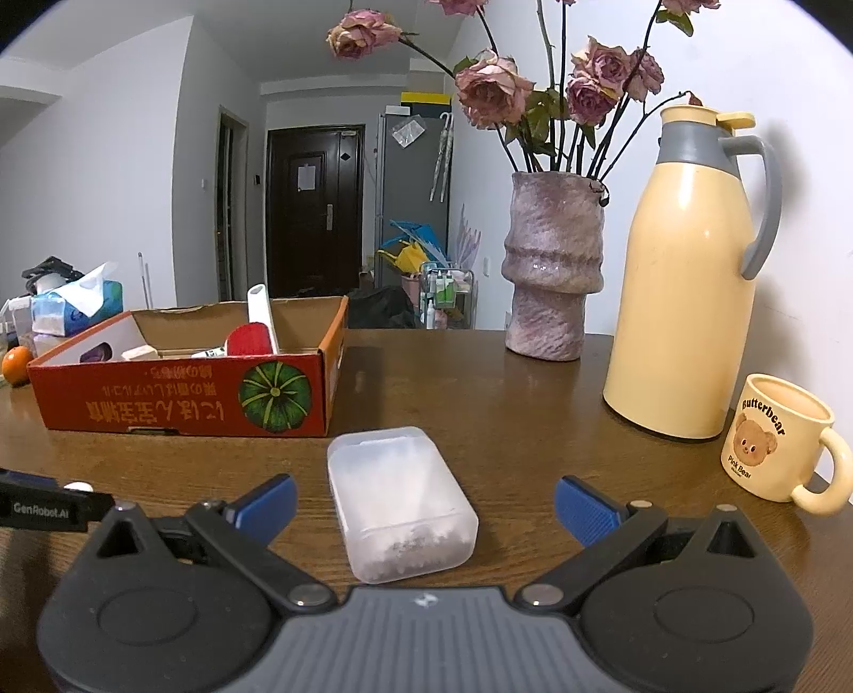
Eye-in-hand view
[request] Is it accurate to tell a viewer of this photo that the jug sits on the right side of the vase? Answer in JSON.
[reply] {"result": "yes"}
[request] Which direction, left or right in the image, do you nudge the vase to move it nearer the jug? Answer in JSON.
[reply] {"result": "right"}
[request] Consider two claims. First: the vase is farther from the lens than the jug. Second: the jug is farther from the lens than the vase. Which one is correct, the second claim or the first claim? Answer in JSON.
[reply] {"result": "the first claim"}
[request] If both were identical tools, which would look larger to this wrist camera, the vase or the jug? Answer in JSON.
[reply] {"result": "the jug"}
